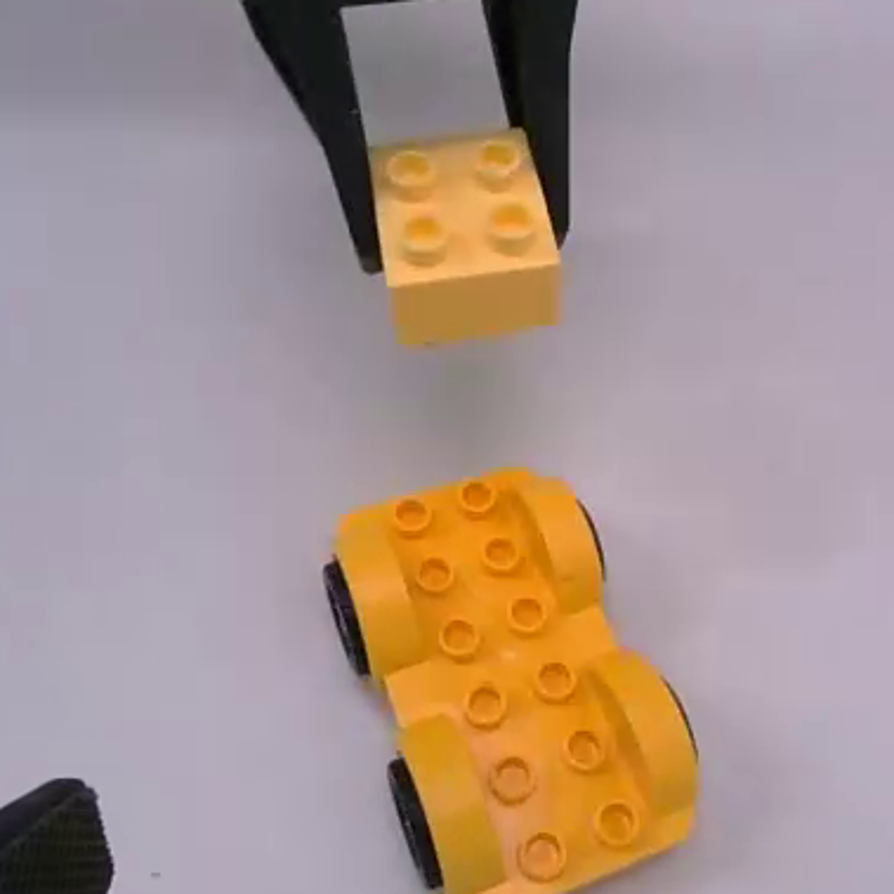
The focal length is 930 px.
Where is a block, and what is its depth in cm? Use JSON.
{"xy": [468, 241], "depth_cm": 17.3}
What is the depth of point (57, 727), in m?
0.203
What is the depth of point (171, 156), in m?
0.303
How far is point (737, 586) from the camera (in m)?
0.242
